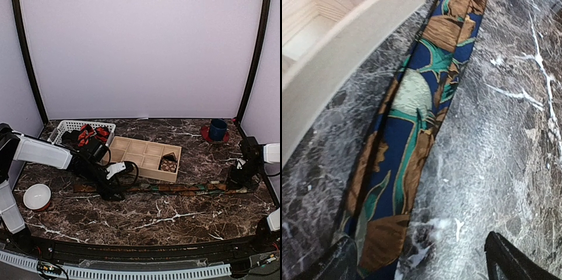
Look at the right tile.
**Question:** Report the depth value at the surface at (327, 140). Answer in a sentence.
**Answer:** The surface at (327, 140) is at a depth of 132mm.

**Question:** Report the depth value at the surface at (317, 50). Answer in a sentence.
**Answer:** The surface at (317, 50) is at a depth of 90mm.

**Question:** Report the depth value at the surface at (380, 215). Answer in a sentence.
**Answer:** The surface at (380, 215) is at a depth of 124mm.

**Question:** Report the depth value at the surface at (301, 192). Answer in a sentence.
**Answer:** The surface at (301, 192) is at a depth of 119mm.

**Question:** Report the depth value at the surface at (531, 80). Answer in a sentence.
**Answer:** The surface at (531, 80) is at a depth of 187mm.

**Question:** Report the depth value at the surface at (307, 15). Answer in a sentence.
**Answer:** The surface at (307, 15) is at a depth of 140mm.

